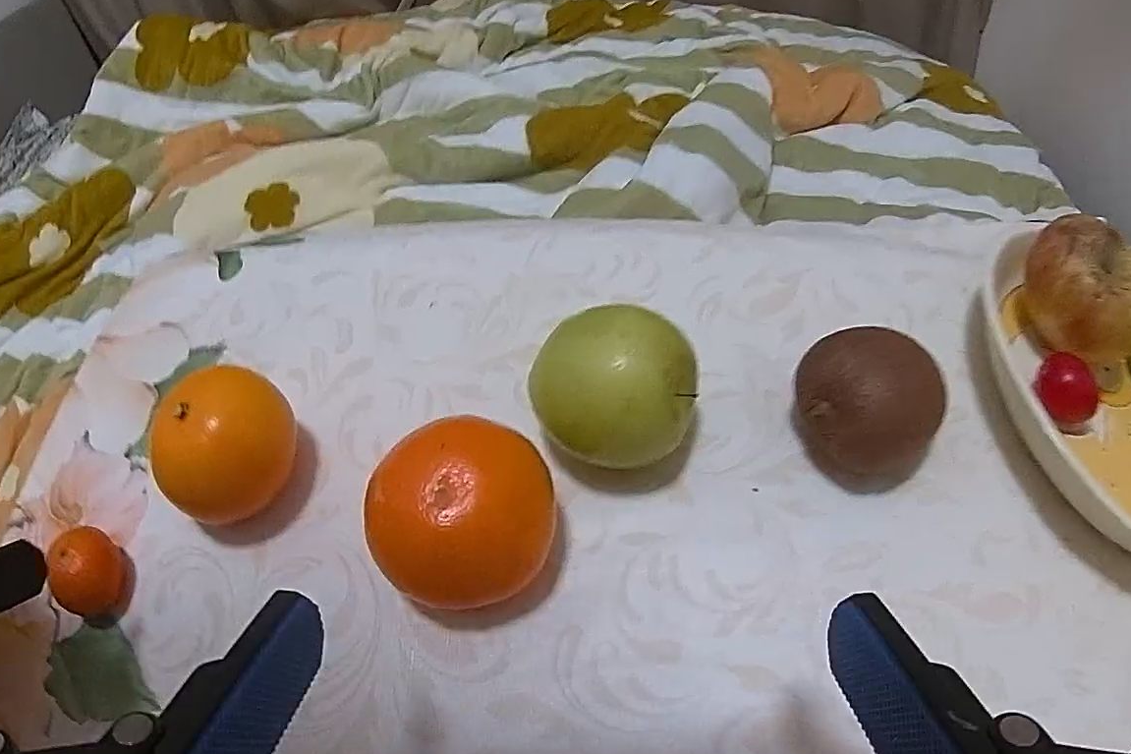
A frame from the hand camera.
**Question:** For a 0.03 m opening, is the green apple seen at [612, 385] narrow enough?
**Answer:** No

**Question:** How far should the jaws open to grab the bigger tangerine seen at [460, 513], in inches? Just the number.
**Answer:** 2.2

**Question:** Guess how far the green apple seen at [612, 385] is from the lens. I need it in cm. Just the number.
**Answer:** 17.8

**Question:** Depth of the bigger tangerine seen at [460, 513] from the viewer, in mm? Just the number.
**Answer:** 159

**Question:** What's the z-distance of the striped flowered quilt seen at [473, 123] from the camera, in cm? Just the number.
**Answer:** 66.1

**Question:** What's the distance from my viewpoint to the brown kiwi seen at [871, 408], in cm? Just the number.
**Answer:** 18.0

